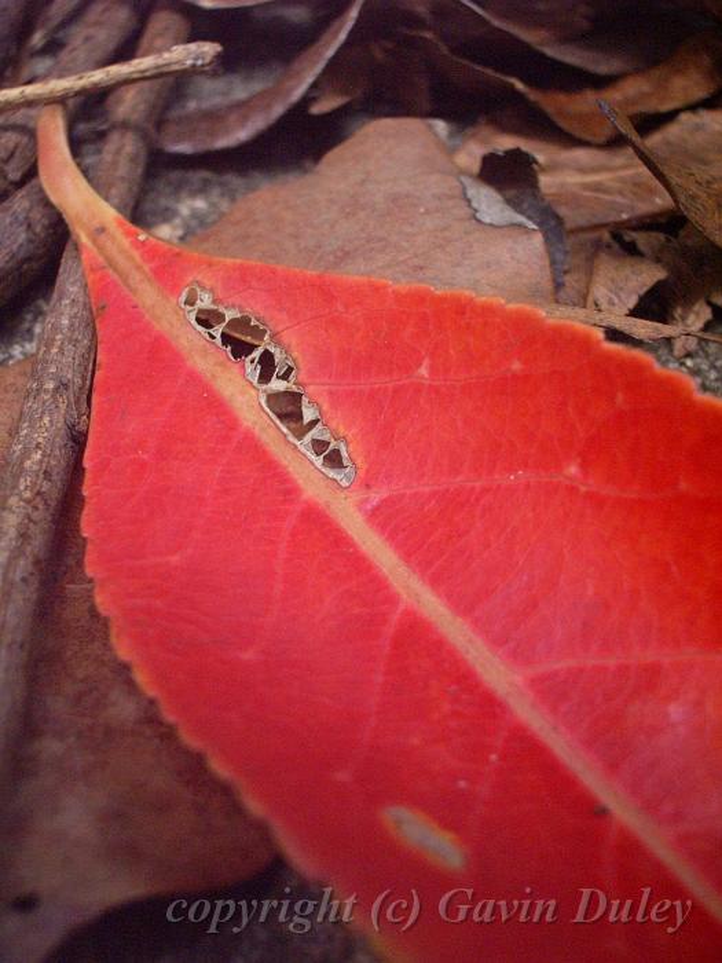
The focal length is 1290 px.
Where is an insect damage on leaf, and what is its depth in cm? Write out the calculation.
Location: (270, 379)
Opposite edges: (193, 282), (352, 480)
Size in pixels = sqrt((352 - 193)**2 + (480 - 282)**2) = 254 px
Real size ~ 2.3 cm
Depth = focal length * real size / size in pixels = 1290 * 2.3 / 254 = 11.7 cm
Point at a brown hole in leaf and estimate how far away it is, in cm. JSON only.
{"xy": [425, 837], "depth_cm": 9.4}
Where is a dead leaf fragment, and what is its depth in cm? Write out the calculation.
Location: (384, 220)
Opposite edges: (238, 201), (543, 245)
Size in pixels = sqrt((543 - 238)**2 + (245 - 201)**2) = 308 px
Real size ~ 3.4 cm
Depth = focal length * real size / size in pixels = 1290 * 3.4 / 308 = 14.2 cm
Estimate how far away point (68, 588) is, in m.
0.115
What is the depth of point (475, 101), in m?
0.165
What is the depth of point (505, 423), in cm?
11.0
